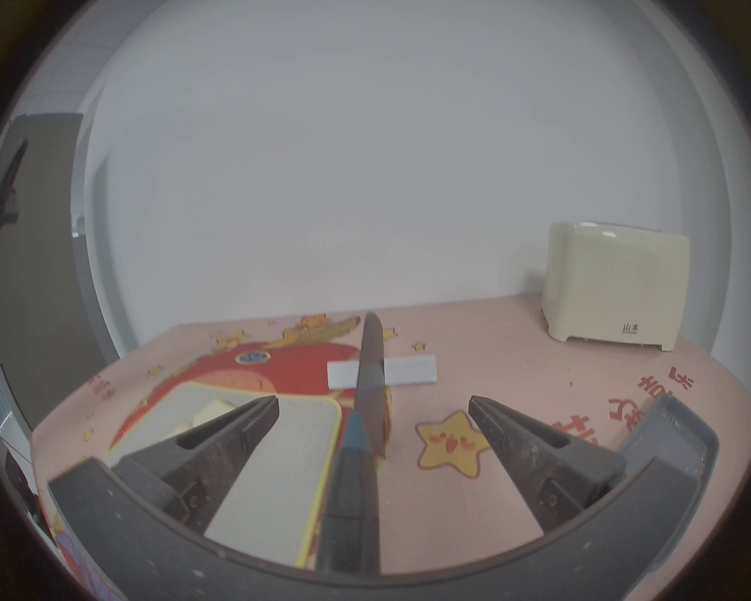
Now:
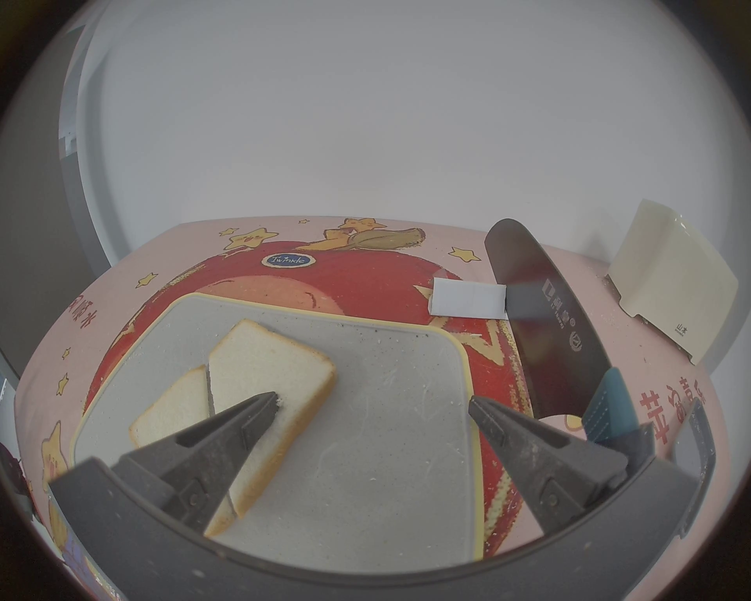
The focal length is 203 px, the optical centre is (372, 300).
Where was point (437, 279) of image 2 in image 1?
[329, 364]
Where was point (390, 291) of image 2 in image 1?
[312, 374]
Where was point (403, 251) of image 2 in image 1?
[334, 341]
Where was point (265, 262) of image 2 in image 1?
[238, 359]
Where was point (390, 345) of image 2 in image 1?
[295, 410]
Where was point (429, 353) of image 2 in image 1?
[317, 414]
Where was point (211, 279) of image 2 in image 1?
[201, 372]
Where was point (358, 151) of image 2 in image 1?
[303, 265]
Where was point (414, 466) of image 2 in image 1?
[284, 475]
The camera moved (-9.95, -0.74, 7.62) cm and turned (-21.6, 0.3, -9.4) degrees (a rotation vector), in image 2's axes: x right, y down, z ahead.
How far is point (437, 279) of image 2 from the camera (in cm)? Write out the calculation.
Same point in image 1: (329, 364)
Lens distortion: small
Corrected for the turn = (329, 364) rotated by (21.6, -0.3, 9.4) degrees = (326, 278)
Parallax in x = 326 - 437 = -111 px
Pixels from centre = 326 - 372 = -46 px
Depth = (focal length · move right - pixels from centre · move ahead) / parallax = (203 · (-9.95) - (-46) · 7.62) / (-111) = (-2019.85 - (-350.52)) / (-111) = -1669.33 / (-111) = 15.0 cm
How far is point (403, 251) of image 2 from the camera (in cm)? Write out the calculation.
Same point in image 1: (334, 341)
Lens distortion: small
Corrected for the turn = (334, 341) rotated by (21.6, -0.3, 9.4) degrees = (333, 257)
Parallax in x = 333 - 403 = -70 px
Pixels from centre = 333 - 372 = -39 px
Depth = (focal length · move right - pixels from centre · move ahead) / parallax = (203 · (-9.95) - (-39) · 7.62) / (-70) = (-2019.85 - (-297.18)) / (-70) = -1722.67 / (-70) = 24.6 cm
